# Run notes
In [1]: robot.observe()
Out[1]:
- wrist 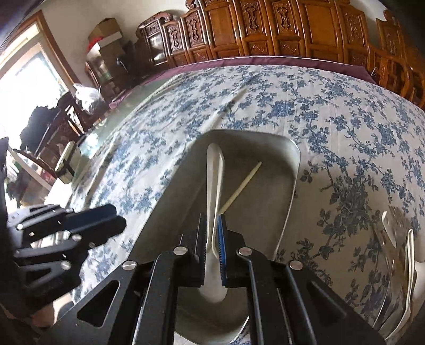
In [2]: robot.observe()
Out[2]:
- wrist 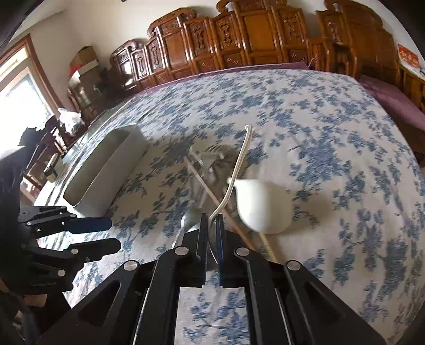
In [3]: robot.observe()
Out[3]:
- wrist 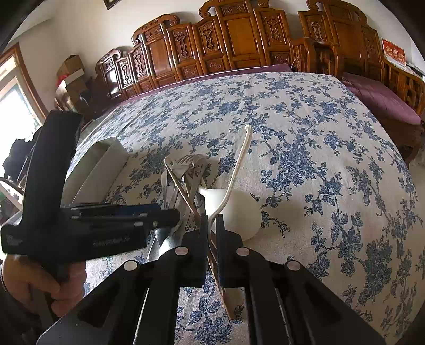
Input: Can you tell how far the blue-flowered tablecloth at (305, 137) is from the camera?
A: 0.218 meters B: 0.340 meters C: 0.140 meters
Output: A: 0.218 meters
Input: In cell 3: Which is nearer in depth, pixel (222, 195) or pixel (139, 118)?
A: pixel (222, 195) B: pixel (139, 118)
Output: A: pixel (222, 195)
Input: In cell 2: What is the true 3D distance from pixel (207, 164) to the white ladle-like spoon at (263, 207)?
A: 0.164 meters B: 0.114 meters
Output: B: 0.114 meters
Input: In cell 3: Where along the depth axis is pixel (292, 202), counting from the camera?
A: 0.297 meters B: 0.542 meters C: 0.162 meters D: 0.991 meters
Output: C: 0.162 meters
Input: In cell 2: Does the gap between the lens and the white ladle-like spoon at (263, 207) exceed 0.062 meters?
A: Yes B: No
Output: A: Yes
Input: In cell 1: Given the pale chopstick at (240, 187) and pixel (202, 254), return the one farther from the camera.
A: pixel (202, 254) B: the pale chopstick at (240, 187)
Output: B: the pale chopstick at (240, 187)
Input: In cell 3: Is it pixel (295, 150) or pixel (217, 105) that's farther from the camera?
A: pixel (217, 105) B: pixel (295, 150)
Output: A: pixel (217, 105)
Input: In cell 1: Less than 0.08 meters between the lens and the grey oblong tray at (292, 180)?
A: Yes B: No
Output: B: No
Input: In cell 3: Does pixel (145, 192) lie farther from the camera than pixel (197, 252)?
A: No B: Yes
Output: B: Yes
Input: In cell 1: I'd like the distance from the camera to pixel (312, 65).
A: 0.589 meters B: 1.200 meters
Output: A: 0.589 meters
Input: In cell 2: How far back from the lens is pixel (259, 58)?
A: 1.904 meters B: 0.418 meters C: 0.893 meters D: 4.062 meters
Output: C: 0.893 meters
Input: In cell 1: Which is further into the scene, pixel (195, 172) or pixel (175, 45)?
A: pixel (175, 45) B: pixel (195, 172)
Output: A: pixel (175, 45)
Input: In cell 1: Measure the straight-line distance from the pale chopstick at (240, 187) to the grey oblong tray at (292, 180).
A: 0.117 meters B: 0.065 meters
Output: B: 0.065 meters
